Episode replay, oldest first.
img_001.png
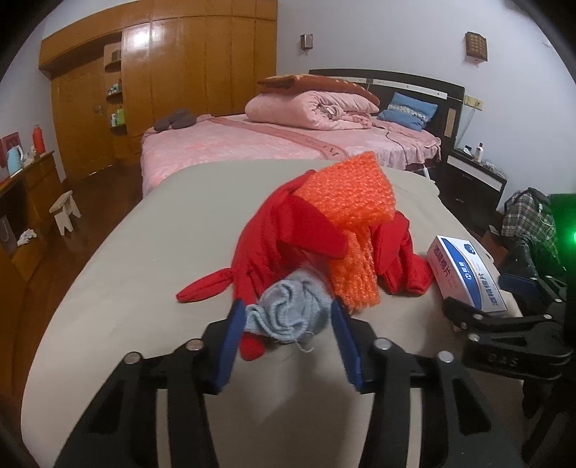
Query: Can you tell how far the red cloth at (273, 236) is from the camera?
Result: Roughly 0.163 metres
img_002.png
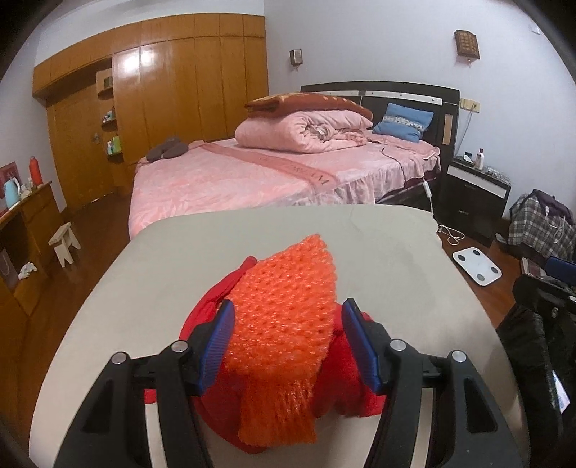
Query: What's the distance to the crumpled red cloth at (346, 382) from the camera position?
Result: Roughly 0.117 metres
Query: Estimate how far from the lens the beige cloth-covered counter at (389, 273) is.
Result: Roughly 0.257 metres
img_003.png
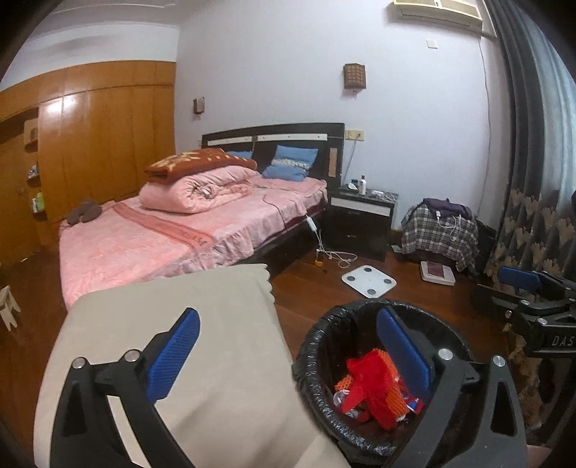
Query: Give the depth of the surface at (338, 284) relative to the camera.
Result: Roughly 1.342 metres
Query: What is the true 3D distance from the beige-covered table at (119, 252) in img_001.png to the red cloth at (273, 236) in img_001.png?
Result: Roughly 0.202 metres
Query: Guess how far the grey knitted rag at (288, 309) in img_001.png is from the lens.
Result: Roughly 0.127 metres
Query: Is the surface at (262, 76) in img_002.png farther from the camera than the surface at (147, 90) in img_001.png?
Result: Yes
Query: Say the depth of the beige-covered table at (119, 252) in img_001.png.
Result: Roughly 0.213 metres
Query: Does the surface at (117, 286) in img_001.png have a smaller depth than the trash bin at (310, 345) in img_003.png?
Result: Yes
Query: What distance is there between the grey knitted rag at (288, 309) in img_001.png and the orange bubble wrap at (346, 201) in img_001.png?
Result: Roughly 0.081 metres
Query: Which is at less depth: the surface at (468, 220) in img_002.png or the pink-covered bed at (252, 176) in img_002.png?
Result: The pink-covered bed at (252, 176) in img_002.png
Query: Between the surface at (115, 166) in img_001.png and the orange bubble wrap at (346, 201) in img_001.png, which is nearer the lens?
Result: The orange bubble wrap at (346, 201) in img_001.png
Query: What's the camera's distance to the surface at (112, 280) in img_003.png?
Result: Roughly 0.597 metres
